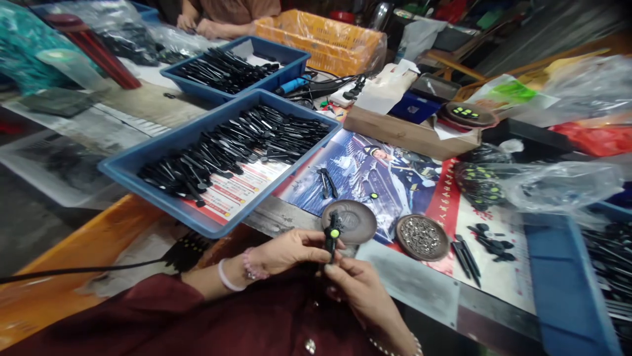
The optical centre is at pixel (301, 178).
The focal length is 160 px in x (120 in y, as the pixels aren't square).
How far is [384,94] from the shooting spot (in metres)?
0.36

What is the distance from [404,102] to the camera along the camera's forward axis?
363 mm

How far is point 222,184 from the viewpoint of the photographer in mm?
355

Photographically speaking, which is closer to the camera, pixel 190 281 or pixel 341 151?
pixel 190 281

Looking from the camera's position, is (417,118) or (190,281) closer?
(190,281)

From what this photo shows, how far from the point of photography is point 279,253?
0.22 meters

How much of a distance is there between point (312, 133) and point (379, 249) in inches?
15.16

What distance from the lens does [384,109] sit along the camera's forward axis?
0.39m

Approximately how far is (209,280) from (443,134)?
61.3 cm

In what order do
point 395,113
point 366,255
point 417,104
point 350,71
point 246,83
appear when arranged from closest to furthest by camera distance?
point 366,255
point 417,104
point 395,113
point 246,83
point 350,71

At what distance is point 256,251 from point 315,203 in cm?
17.3

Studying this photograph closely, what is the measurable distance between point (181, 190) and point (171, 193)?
0.02 m

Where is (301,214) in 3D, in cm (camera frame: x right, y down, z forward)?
(0.1, 10.6, 34.1)

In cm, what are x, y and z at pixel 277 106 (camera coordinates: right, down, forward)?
(-6.8, -27.4, 44.9)

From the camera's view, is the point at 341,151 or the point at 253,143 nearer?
the point at 253,143

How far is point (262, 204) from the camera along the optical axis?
344 mm

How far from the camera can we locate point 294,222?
33.1cm

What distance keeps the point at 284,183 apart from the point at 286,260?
20.7 centimetres

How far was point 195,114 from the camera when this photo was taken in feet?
1.56

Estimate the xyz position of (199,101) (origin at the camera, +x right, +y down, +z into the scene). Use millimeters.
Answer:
(-342, -341, 521)

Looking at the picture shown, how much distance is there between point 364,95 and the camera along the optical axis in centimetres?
38.0

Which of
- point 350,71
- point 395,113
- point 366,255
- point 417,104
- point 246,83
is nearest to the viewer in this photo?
point 366,255

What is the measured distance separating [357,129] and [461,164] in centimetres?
32.9
